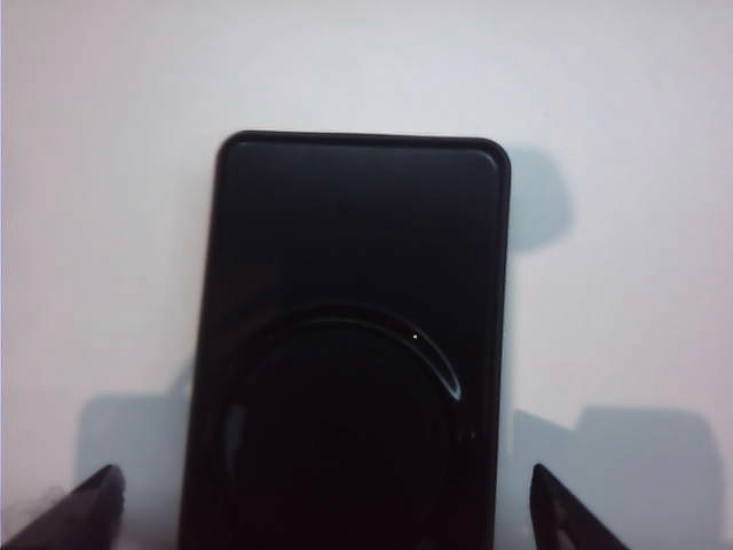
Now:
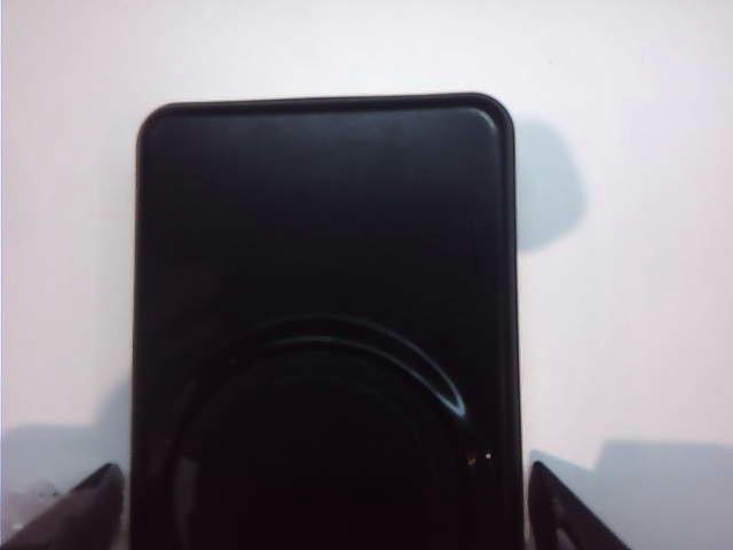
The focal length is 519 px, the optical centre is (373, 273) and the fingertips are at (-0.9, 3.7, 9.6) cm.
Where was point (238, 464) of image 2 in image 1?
[279, 422]
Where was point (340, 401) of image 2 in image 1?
[362, 374]
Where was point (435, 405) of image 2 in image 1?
[433, 378]
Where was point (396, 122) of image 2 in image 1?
[419, 157]
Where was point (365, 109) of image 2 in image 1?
[395, 145]
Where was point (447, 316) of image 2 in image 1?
[449, 308]
